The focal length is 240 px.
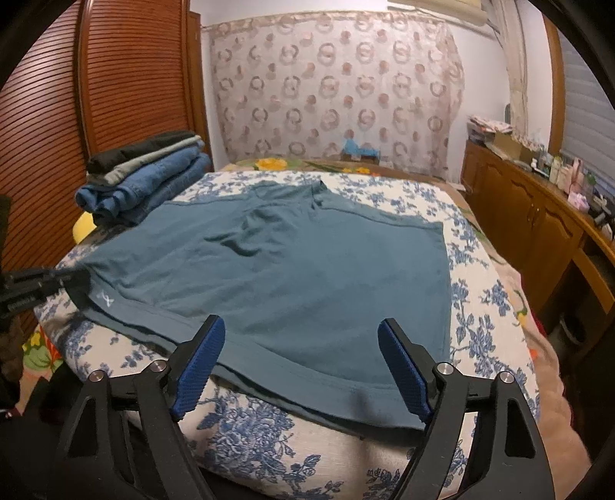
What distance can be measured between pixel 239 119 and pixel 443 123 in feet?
6.201

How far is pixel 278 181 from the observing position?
44.3cm

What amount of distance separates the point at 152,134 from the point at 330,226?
1.132m

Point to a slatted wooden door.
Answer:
(46, 115)

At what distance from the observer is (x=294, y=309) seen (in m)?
0.195

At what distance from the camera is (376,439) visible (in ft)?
0.363

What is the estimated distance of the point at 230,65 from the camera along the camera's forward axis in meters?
1.633

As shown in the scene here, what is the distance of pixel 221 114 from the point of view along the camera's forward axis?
1968mm

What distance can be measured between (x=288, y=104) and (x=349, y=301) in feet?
7.063

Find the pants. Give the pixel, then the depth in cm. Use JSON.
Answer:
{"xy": [308, 262], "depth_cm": 24.3}

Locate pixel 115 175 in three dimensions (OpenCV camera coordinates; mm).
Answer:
(-302, -130, 282)

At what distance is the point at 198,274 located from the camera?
0.238m

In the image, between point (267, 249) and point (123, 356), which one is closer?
point (123, 356)

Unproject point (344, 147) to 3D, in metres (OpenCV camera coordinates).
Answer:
(0.392, -0.965, 1.959)

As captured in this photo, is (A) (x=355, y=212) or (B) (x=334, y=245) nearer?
(B) (x=334, y=245)

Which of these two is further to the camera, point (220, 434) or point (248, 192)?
point (248, 192)

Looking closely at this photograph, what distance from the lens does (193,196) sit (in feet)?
1.358

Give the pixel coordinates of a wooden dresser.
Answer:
(538, 223)

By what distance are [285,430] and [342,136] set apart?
2.186 meters

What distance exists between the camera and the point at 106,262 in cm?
23.6
